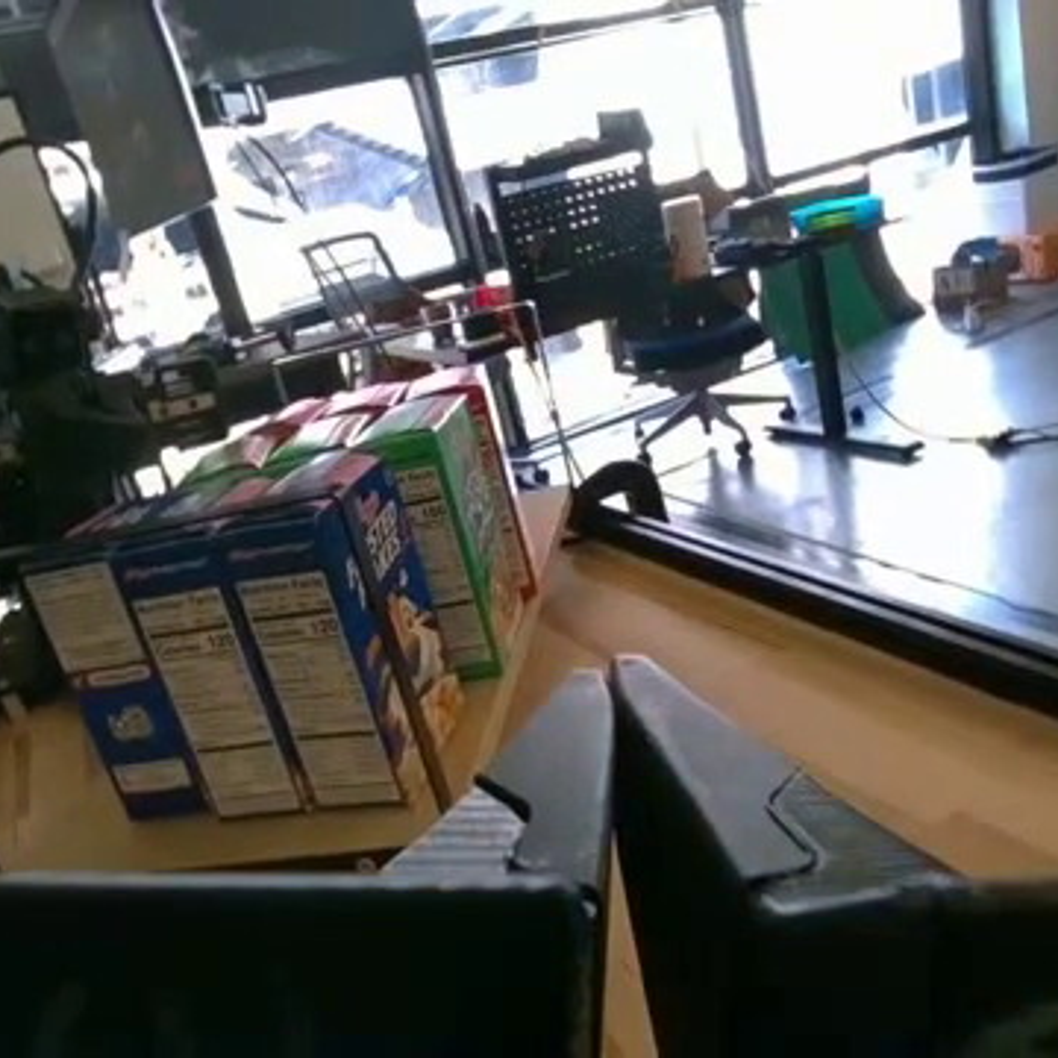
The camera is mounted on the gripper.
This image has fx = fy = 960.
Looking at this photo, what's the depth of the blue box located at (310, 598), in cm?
Roughly 33.2 cm.

